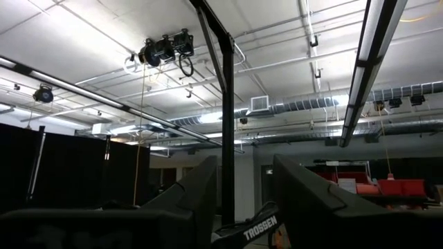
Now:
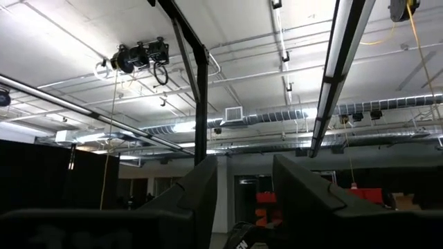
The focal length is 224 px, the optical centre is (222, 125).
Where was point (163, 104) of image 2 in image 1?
[188, 96]
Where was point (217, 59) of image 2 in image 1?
[242, 48]
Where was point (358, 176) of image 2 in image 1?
[396, 166]
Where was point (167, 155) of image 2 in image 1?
[195, 146]
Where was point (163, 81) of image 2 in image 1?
[189, 72]
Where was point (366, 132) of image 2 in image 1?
[405, 119]
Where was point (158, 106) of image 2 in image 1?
[184, 97]
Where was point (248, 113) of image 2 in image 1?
[274, 102]
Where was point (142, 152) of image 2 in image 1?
[170, 143]
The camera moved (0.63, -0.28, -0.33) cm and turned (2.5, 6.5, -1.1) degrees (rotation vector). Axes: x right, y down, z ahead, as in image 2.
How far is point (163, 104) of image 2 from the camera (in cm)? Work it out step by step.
In image 1: (188, 96)
Lens distortion: small
Corrected for the turn = (188, 96) rotated by (-2.5, -6.5, 1.1) degrees = (162, 104)
Shift in x = 162 - 163 = -1 px, too small to triangulate
Depth ≈ 424.7 cm
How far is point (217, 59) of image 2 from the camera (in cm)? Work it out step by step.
In image 1: (242, 48)
Lens distortion: small
Corrected for the turn = (242, 48) rotated by (-2.5, -6.5, 1.1) degrees = (218, 59)
Shift in x = 218 - 217 = 1 px, too small to triangulate
Depth ≈ 306.4 cm
